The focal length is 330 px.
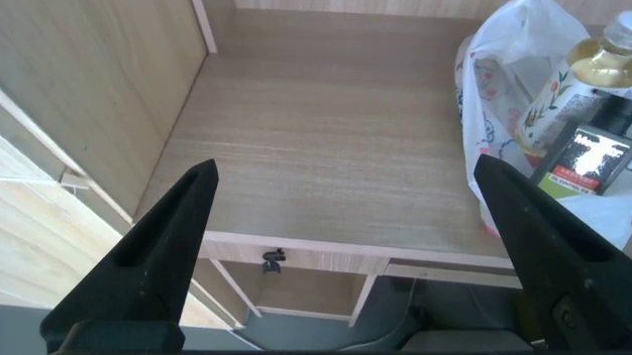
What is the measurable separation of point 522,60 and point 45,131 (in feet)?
1.90

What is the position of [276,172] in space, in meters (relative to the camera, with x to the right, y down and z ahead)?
(-0.050, -0.005, 0.414)

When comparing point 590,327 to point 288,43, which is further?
point 288,43

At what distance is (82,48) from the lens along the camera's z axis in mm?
288

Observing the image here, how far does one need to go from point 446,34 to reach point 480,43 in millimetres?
163

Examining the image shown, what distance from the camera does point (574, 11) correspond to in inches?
23.16

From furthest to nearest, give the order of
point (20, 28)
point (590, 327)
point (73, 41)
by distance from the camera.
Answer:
point (73, 41), point (20, 28), point (590, 327)

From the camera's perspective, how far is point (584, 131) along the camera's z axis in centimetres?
33.8

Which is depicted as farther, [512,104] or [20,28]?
[512,104]

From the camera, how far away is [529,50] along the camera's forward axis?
474 millimetres

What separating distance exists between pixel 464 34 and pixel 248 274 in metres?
0.66

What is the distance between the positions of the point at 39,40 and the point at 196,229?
0.25 m

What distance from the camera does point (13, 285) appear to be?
638mm

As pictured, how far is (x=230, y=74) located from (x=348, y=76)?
0.18 meters

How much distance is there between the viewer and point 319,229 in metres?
0.37

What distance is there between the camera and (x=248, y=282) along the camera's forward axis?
772mm

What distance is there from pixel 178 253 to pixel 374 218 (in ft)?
1.00

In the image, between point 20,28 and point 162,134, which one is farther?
point 162,134

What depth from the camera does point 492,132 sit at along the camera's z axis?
1.434 ft

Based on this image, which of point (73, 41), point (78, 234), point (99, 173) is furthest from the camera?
point (78, 234)

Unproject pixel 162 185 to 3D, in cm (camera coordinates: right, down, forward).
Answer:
(-18.8, 1.0, 40.3)

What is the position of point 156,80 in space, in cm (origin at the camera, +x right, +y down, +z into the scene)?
(-19.6, -12.0, 40.8)

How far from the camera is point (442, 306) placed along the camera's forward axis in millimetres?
974
